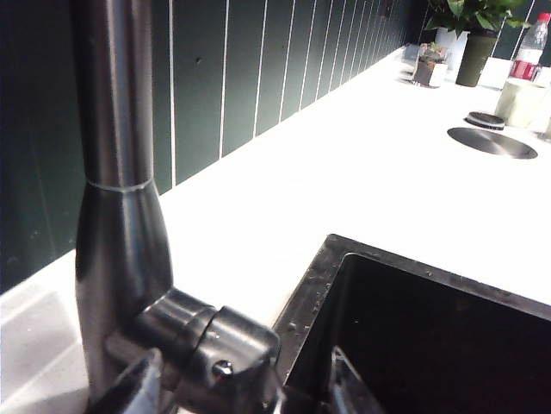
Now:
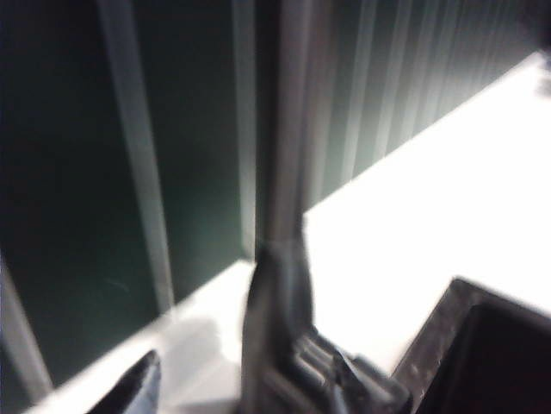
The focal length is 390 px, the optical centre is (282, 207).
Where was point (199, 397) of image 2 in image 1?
[45, 391]
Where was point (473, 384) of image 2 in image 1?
[351, 335]
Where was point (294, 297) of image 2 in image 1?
[135, 247]
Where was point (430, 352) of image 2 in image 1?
[306, 306]
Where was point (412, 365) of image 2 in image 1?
[289, 321]
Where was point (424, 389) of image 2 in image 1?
[302, 342]
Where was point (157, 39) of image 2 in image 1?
out of view
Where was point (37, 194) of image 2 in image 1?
out of view
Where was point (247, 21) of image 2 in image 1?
out of view
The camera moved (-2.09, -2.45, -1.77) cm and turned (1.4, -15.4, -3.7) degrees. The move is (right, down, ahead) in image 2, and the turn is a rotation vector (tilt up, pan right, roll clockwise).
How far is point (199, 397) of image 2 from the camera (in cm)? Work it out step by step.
Same point in image 1: (45, 391)
Lens distortion: small
Corrected for the turn = (45, 391) rotated by (-1.4, 15.4, 3.7) degrees = (159, 370)
Parallax in x = 159 - 199 = -40 px
Pixels from centre = 159 - 282 = -123 px
Depth = (focal length × move right - pixels from centre × move ahead) / parallax = (390 × (-2.09) - (-123) × (-1.77)) / (-40) = (-815.1 - 217.71) / (-40) = -1032.81 / (-40) = 25.8 cm
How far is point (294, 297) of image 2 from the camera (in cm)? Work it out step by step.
Same point in image 1: (135, 247)
Lens distortion: small
Corrected for the turn = (135, 247) rotated by (-1.4, 15.4, 3.7) degrees = (243, 248)
Parallax in x = 243 - 294 = -51 px
Pixels from centre = 243 - 282 = -39 px
Depth = (focal length × move right - pixels from centre × move ahead) / parallax = (390 × (-2.09) - (-39) × (-1.77)) / (-51) = (-815.1 - 69.03) / (-51) = -884.13 / (-51) = 17.3 cm
